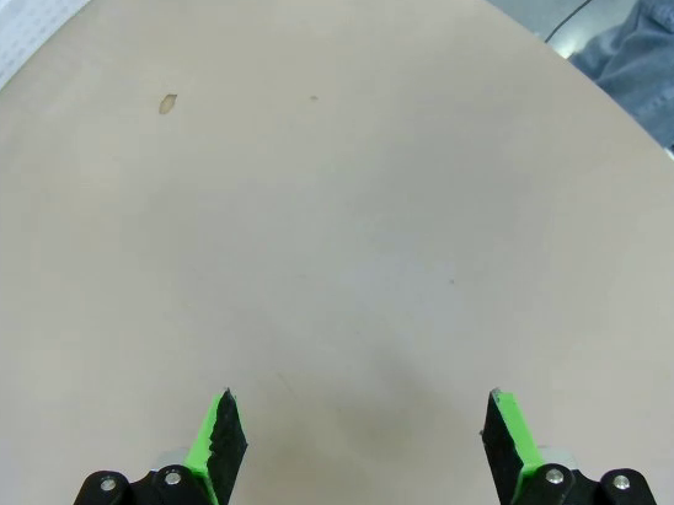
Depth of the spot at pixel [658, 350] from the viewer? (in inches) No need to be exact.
11 inches
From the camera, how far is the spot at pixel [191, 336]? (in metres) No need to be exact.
0.24 metres
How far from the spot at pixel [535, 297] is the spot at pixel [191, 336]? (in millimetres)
211 millimetres
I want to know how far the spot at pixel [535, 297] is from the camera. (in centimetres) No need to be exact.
27 centimetres
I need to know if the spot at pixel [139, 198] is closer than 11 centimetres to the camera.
No
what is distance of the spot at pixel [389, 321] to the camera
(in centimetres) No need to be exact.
25 centimetres
